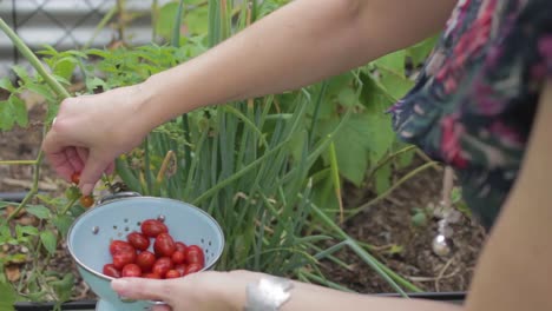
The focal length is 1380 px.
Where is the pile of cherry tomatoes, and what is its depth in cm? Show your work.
Position in the image: (153, 260)
Edge pixels: (111, 255), (203, 255)
Size in the image = 203 - 111 = 92 px
Real size ≈ 9.5 cm
Depth = focal length · real size / size in the image = 1380 · 9.5 / 92 = 142.5 cm
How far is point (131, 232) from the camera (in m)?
1.478
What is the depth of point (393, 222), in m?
2.037
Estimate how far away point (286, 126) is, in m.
1.581
